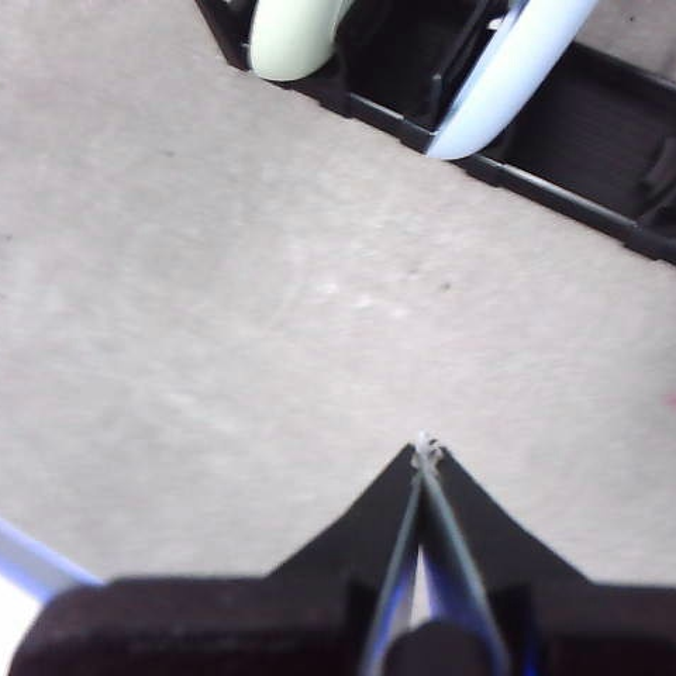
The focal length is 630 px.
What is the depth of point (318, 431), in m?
0.40
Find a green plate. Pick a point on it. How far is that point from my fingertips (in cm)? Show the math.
Where the fingertips would meet: at (428, 458), depth ≈ 13.4 cm
Green plate: at (293, 35), depth ≈ 32.3 cm
Ahead = object depth − fingertip depth = 32.3 − 13.4 = 18.9 cm
Right of the fingertips ≈ -6.9 cm
Down from the fingertips ≈ -17.8 cm
Total distance = √(ahead² + right² + down²) = √(18.9² + (-6.9)² + (-17.8)²) = 26.9 cm
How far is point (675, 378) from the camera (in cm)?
39.8
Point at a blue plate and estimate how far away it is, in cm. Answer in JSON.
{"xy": [510, 71], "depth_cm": 29.3}
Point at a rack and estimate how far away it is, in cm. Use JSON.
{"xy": [645, 157], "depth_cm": 43.0}
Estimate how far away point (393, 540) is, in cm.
9.0
